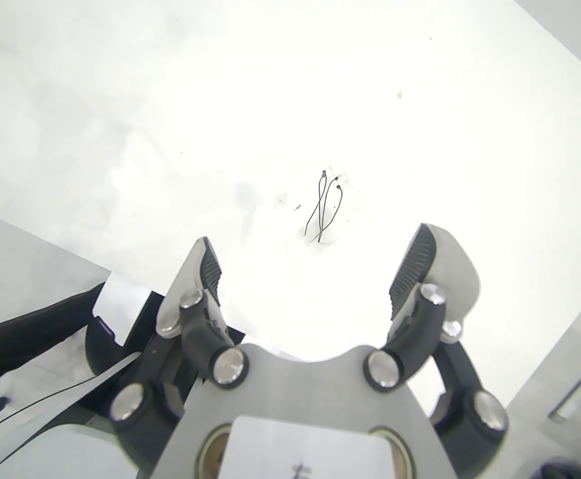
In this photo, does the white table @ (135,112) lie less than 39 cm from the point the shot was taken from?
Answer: yes
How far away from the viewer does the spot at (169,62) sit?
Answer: 25.1 cm
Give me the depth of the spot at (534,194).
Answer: 31.7 cm
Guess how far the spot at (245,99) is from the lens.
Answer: 26.3 cm
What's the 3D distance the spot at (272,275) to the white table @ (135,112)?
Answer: 27.4 cm
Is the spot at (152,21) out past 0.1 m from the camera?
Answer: yes
